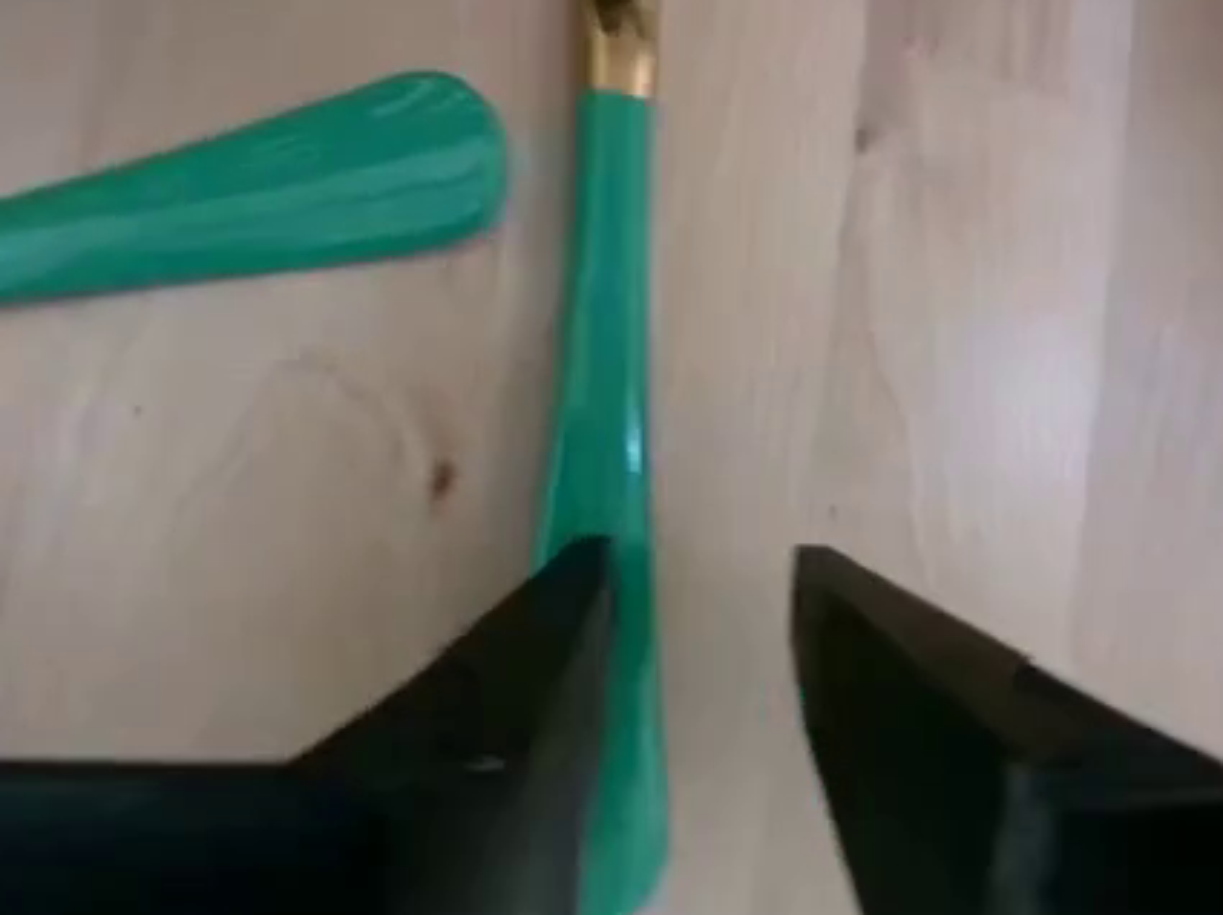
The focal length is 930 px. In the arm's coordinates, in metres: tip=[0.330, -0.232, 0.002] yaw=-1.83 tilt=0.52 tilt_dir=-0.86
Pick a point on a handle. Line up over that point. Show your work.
Handle: at (605, 476)
Spot straight below the gripper: (670, 589)
Error right in the picture: about -0.010 m
Error up in the picture: about 0.013 m
Picture right, in the arm's axes = (cos(yaw), sin(yaw)) = (cos(-1.83), sin(-1.83)) = (-0.256, -0.967)
Picture up, in the arm's axes = (-sin(yaw), cos(yaw)) = (0.967, -0.256)
Move = error right * picture right + error up * picture up = -0.010 * (-0.256, -0.967) + 0.013 * (0.967, -0.256) = (0.015, 0.006) m
New position = tip + move = (0.330, -0.232) + (0.015, 0.006) = (0.345, -0.226) m
Length of the move = sqrt(0.015^2 + 0.006^2) = 0.016 m
Lined up before moving (within 0.02 m)? 0.016 < 0.02, so yes
